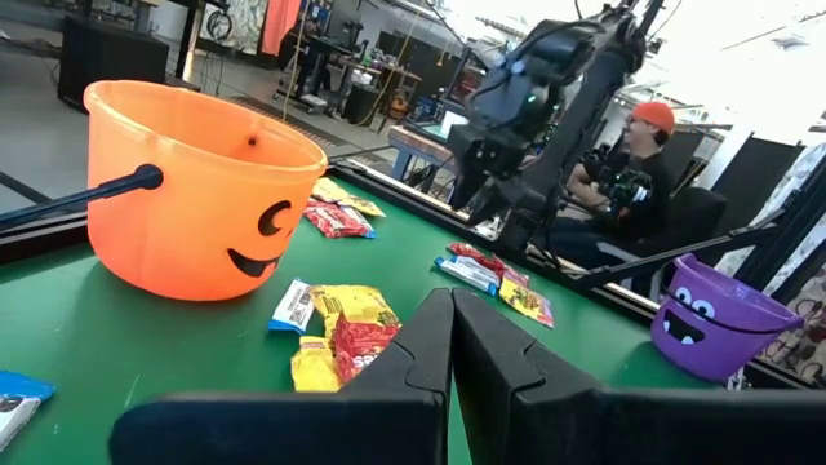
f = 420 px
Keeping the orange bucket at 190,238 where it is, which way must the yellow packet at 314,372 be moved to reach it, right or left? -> left
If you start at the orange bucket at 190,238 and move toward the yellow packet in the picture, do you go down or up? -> down
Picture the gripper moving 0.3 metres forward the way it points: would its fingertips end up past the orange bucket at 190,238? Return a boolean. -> true
